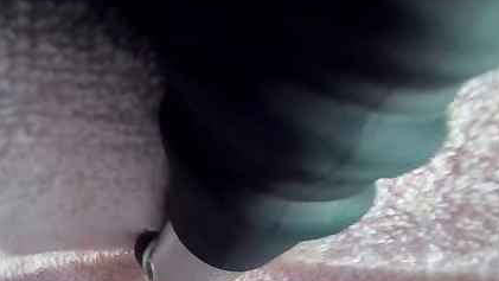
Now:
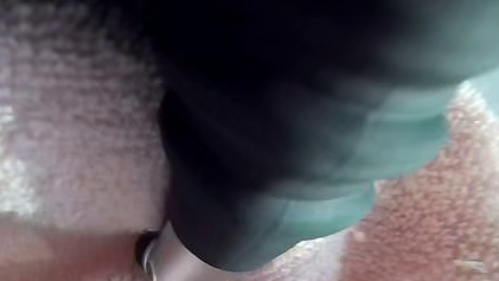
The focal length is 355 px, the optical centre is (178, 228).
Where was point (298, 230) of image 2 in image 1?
moved
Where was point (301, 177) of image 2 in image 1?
on the gripper
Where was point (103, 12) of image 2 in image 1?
on the gripper
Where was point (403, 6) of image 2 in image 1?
on the gripper
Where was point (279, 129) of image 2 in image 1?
on the gripper
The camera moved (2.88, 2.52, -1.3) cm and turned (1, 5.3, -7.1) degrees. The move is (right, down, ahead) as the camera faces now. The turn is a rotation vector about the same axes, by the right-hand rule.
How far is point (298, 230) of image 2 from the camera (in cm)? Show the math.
Same point in image 1: it moved, so can't triangulate
Depth by eye: about 7.2 cm
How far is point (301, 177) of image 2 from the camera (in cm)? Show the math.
Same point in image 1: it moves with the camera, so can't triangulate
Depth by eye: about 6.5 cm
